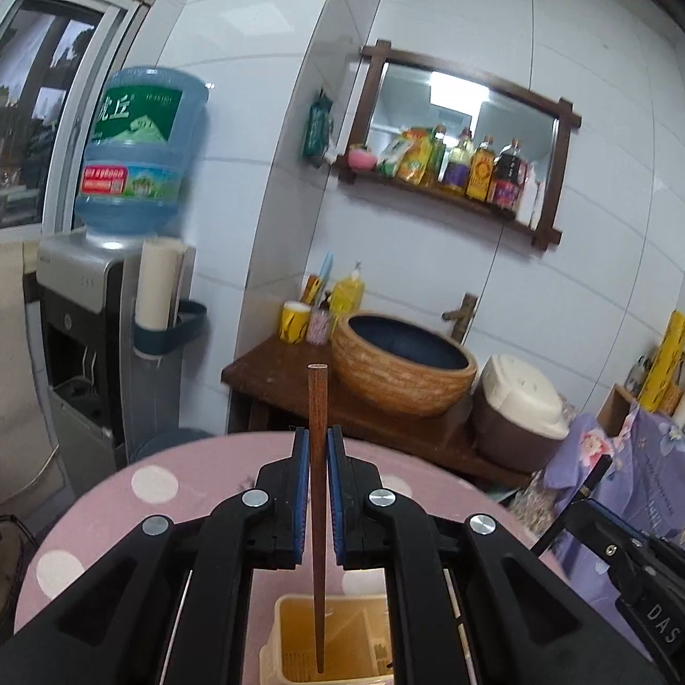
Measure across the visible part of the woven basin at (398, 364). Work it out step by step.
Real size ≈ 34.4 cm
Edge pixels: (332, 340), (466, 393)
Size in the image = √((466 − 332)² + (393 − 340)²) = 144 px
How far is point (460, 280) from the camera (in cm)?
95.1
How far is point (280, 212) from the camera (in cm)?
74.7
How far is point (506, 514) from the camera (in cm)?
48.3
